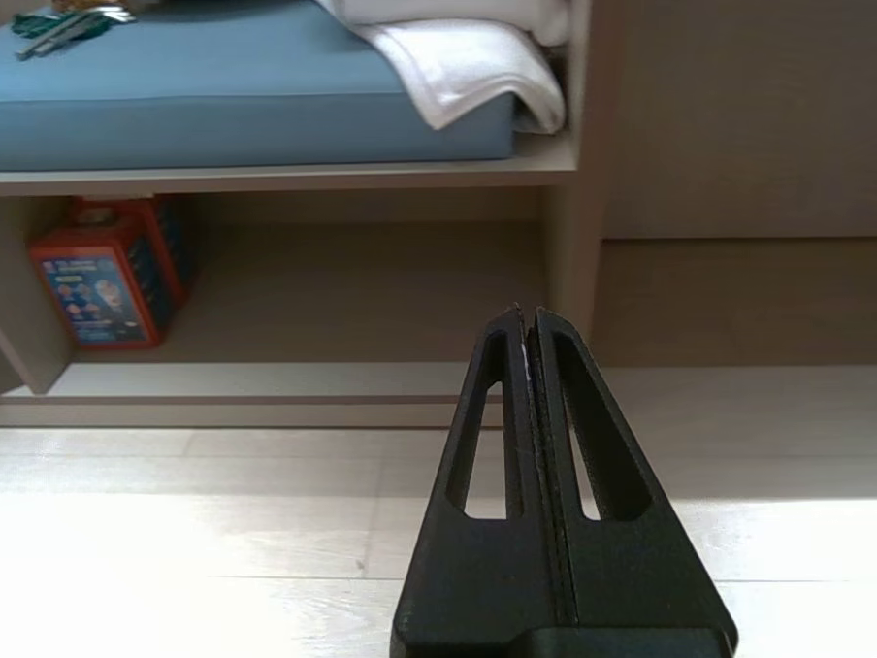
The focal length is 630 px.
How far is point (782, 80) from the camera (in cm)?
112.3
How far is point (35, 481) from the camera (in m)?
0.919
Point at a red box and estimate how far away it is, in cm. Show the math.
Position in the image: (96, 267)
Edge pixels: (78, 226), (140, 347)
Apparent span = sqrt((140 - 78)**2 + (347 - 226)**2) = 136 px
Real span ~ 20.2 cm
Depth = focal length * real span / apparent span = 630 * 20.2 / 136 = 93.6 cm
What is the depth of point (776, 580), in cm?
78.1
